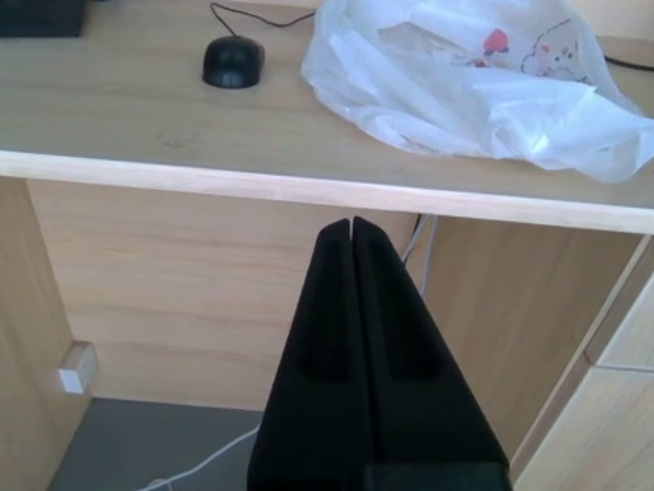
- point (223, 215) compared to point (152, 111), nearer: point (152, 111)
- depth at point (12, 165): 31.3 cm
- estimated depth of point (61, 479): 103.8 cm
